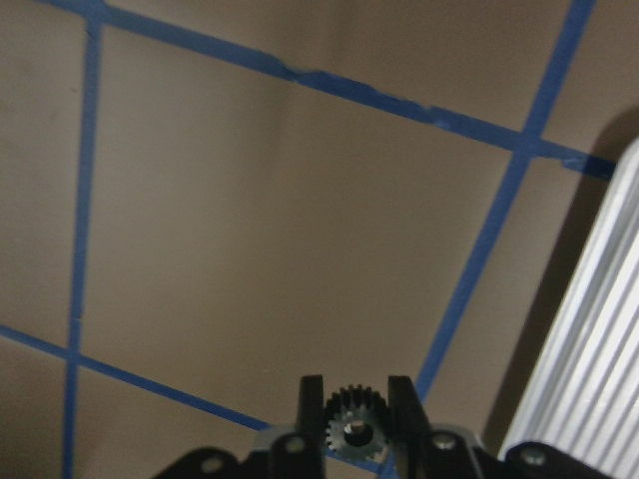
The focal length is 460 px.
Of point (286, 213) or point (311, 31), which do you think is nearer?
point (311, 31)

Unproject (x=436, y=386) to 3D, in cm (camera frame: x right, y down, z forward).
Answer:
(7.4, 9.4, 29.7)

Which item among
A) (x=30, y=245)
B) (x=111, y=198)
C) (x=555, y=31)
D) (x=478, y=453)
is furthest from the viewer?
(x=30, y=245)

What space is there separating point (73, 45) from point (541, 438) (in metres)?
0.369

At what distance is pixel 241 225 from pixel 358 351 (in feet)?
0.361

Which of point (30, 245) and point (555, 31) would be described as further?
point (30, 245)

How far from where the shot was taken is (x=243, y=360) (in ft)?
1.042

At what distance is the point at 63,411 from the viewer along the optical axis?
0.368 metres

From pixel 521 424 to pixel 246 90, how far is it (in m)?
0.264

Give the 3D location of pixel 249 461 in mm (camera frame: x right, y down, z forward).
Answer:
(-17, 51, 106)

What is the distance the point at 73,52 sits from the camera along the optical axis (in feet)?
0.861

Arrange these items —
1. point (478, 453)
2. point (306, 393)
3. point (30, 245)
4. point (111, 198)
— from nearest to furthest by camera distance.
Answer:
point (478, 453) → point (306, 393) → point (111, 198) → point (30, 245)

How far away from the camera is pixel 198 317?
312 millimetres

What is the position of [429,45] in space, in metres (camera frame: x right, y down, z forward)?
(0.053, -0.096, 0.229)

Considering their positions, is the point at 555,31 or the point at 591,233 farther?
the point at 591,233

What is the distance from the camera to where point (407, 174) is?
0.253 m

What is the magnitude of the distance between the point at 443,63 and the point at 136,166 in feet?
0.606

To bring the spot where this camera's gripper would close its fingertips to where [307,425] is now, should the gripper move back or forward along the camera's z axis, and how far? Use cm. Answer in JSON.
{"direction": "back", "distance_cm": 4.1}

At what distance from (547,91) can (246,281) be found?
19.9 centimetres

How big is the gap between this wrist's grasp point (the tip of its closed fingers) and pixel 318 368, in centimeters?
15.2

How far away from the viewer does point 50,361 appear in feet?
1.152

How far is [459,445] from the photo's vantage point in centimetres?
10.9

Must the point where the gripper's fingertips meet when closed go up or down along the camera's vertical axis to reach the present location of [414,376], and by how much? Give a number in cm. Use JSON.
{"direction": "down", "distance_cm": 3.0}

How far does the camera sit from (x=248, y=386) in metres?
0.325

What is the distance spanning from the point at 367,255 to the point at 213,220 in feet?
0.317

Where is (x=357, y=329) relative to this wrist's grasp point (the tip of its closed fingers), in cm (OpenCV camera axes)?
(1.1, -0.1, 13.3)

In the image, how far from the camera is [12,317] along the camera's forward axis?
0.342m
